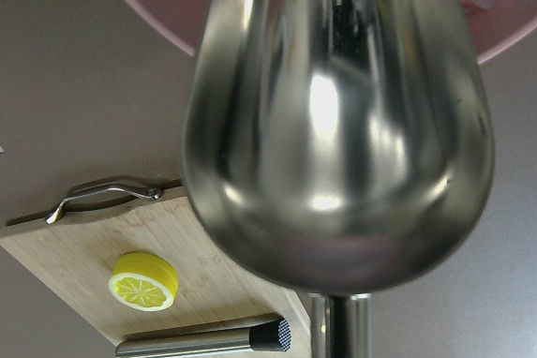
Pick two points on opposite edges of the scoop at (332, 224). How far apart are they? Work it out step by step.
True size: about 7.7 cm
Edge pixels: (203, 224), (473, 224)
Apparent size = 473 - 203 = 270 px
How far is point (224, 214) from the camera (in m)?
0.119
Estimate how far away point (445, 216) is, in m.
0.116
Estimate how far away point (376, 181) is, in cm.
10.6
